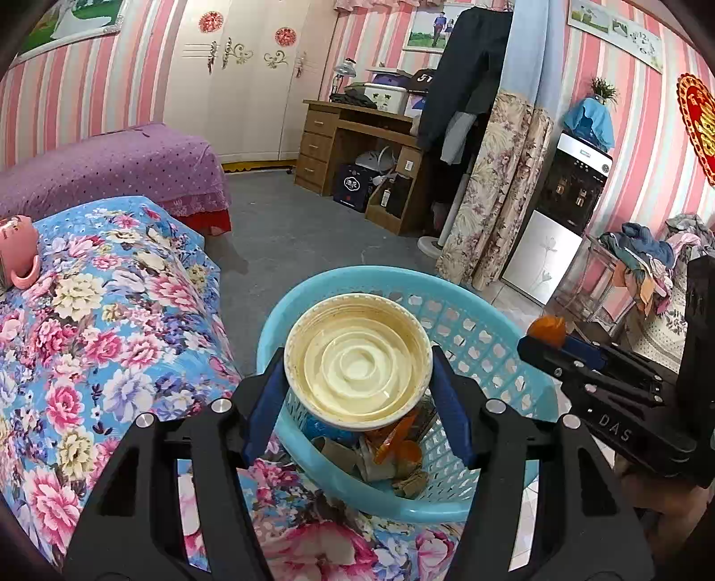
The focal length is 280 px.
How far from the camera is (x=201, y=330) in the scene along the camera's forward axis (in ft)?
0.601

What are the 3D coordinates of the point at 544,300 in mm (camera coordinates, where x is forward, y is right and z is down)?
(1417, 1155, 95)

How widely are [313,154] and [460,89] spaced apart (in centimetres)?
128.2

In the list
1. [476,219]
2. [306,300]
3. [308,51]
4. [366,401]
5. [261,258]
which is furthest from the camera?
[308,51]

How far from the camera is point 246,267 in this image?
1.100 metres

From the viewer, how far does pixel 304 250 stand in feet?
4.334

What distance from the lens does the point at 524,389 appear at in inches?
8.61

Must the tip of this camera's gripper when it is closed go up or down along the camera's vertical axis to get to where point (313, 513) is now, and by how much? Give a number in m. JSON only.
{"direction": "down", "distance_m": 0.080}

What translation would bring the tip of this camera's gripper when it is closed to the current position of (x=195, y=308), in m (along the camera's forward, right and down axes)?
(0.076, -0.138, -0.014)

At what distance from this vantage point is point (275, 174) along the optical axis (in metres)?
2.328

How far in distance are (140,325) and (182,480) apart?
12.0cm

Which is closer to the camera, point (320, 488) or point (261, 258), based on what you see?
point (320, 488)

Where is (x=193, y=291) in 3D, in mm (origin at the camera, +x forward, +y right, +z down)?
(264, -178, 7)

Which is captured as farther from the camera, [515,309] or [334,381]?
[515,309]

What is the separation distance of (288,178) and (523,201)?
6.474 feet

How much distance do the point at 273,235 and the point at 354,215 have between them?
26.79 inches

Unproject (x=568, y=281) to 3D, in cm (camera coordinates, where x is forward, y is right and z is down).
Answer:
(141.0, 136.7, -2.1)

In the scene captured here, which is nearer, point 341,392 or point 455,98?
point 341,392

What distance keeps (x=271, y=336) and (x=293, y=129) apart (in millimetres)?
2800

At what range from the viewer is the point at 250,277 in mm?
1050

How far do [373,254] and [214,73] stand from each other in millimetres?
1991

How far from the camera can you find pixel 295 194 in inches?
78.71

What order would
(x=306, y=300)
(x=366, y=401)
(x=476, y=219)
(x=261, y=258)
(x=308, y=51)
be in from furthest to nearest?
(x=308, y=51), (x=261, y=258), (x=476, y=219), (x=306, y=300), (x=366, y=401)

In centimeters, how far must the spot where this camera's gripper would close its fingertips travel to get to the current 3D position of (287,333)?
9.0

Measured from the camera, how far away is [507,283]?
60.70 inches

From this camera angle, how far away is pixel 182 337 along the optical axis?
6.42 inches

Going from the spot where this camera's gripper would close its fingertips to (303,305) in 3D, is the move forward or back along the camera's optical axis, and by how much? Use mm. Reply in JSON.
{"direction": "forward", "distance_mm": 101}
